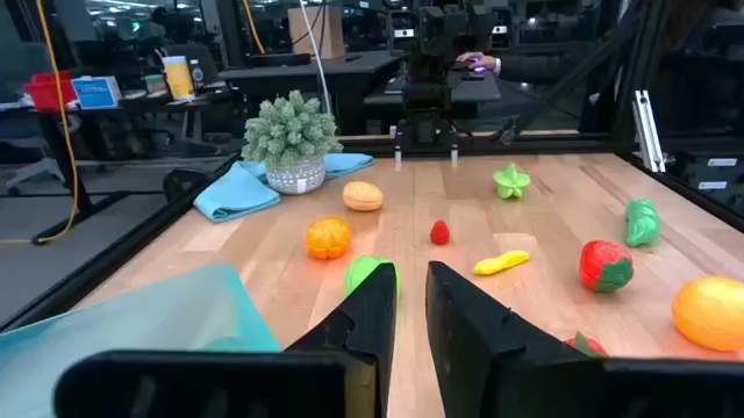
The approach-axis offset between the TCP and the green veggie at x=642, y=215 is 29 centimetres.
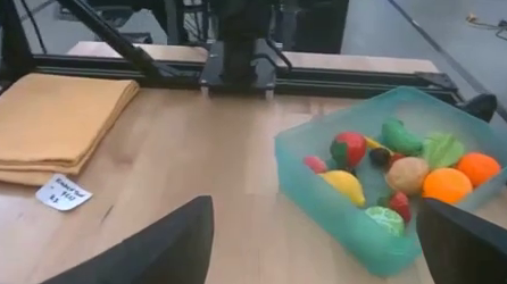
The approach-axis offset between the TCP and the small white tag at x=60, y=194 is 27 centimetres.
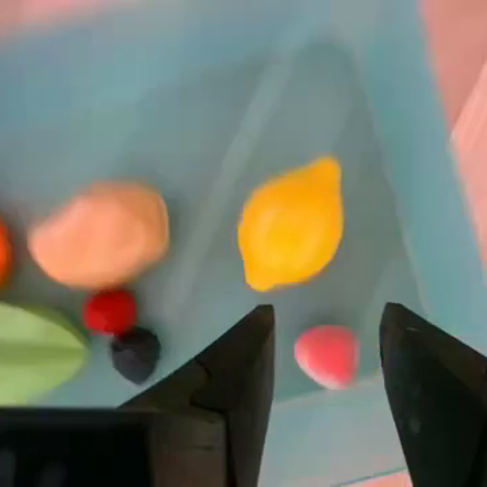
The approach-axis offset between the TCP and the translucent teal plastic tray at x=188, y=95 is 12 centimetres.
